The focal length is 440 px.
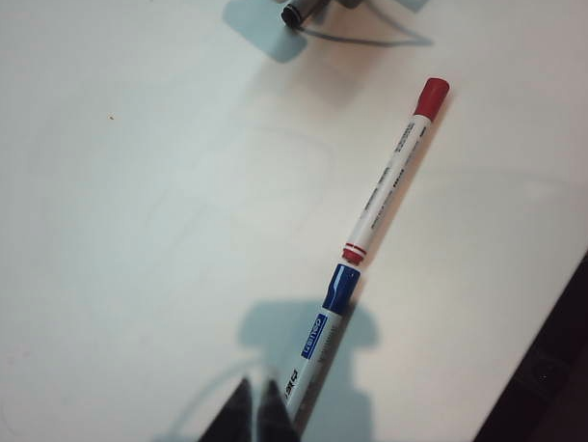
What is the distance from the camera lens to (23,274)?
342 mm

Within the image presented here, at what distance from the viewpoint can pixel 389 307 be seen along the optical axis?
285mm

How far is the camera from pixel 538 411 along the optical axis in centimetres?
79.6

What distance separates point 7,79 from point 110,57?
0.101 metres

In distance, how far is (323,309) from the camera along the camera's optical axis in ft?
0.916

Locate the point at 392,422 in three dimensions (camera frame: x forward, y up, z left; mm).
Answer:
(266, -122, -60)

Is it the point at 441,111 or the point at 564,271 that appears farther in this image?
the point at 441,111

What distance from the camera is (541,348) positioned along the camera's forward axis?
0.822 meters

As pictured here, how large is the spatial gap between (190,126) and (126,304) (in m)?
0.144

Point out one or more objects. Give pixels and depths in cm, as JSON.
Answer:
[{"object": "blue marker", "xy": [317, 345], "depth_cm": 27.2}]

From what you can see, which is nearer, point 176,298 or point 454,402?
point 454,402

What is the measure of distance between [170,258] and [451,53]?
0.849 ft

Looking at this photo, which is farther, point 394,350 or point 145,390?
point 145,390

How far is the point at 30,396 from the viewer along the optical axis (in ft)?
1.030

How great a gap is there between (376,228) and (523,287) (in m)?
0.098

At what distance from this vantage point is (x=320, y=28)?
0.355 meters

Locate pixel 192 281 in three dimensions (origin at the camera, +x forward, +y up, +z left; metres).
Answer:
(0.315, -0.043, 0.073)

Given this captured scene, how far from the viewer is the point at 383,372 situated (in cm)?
27.5
